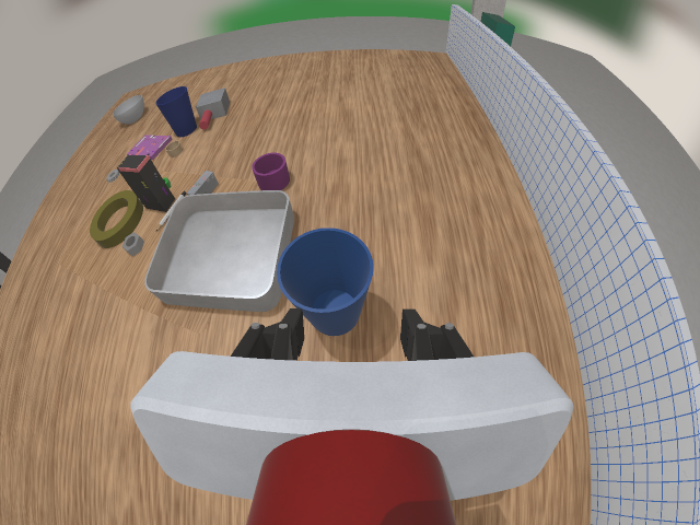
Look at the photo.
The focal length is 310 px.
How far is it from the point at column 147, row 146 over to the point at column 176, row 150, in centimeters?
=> 11.7 cm.
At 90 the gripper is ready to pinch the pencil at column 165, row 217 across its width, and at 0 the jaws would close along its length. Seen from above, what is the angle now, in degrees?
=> 71°.
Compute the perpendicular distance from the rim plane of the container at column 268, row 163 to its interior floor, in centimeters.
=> 3.3 cm.
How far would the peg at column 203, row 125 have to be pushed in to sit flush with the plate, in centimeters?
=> 5.1 cm.
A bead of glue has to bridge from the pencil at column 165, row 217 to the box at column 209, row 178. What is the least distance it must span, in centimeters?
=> 3.1 cm.
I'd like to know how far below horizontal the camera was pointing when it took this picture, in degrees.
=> 59°.
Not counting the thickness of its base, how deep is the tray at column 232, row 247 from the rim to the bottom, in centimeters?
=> 3.6 cm.
